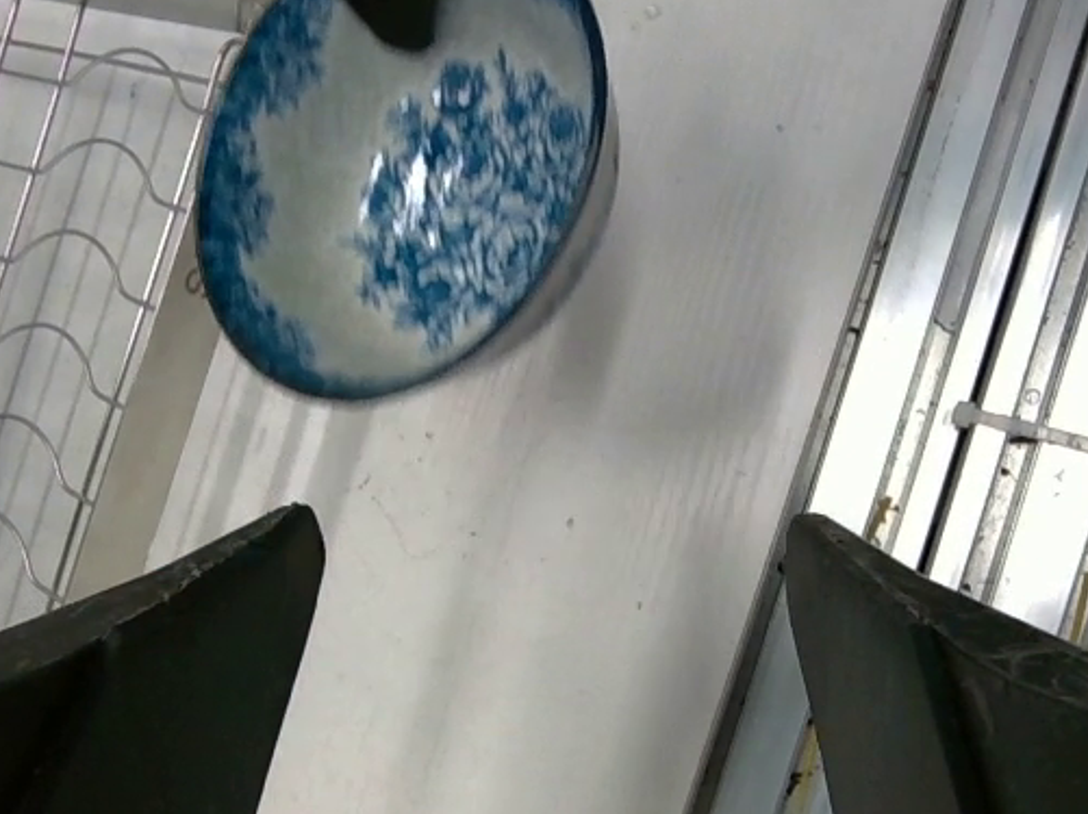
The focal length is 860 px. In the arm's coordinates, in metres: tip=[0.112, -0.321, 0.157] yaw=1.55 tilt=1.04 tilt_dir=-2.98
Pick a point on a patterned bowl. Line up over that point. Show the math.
Patterned bowl: pixel (405, 209)
Where the gripper would land: (700, 539)
Offset right in the picture ≈ -0.065 m
Offset up in the picture ≈ 0.091 m
Picture right, in the arm's axes = (cos(yaw), sin(yaw)) = (cos(1.55), sin(1.55)) = (0.021, 1.000)
Picture up, in the arm's axes = (-sin(yaw), cos(yaw)) = (-1.000, 0.021)
Move = offset right × picture right + offset up × picture up = -0.065 × (0.021, 1.000) + 0.091 × (-1.000, 0.021) = (-0.092, -0.063) m
New position = tip + move = (0.112, -0.321) + (-0.092, -0.063) = (0.020, -0.384) m
Distance to move = √((-0.092)² + (-0.063)²) = 0.112 m
Lined up before the move (within 0.02 m)? 0.112 ≥ 0.02, so no
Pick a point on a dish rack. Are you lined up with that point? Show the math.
Dish rack: pixel (53, 113)
Where the gripper would land: (700, 539)
Offset right in the picture ≈ -0.312 m
Offset up in the picture ≈ 0.207 m
Picture right, in the arm's axes = (cos(yaw), sin(yaw)) = (cos(1.55), sin(1.55)) = (0.021, 1.000)
Picture up, in the arm's axes = (-sin(yaw), cos(yaw)) = (-1.000, 0.021)
Move = offset right × picture right + offset up × picture up = -0.312 × (0.021, 1.000) + 0.207 × (-1.000, 0.021) = (-0.214, -0.308) m
New position = tip + move = (0.112, -0.321) + (-0.214, -0.308) = (-0.102, -0.629) m
Distance to move = √((-0.214)² + (-0.308)²) = 0.375 m
Lined up (within 0.02 m)? 0.375 ≥ 0.02, so no
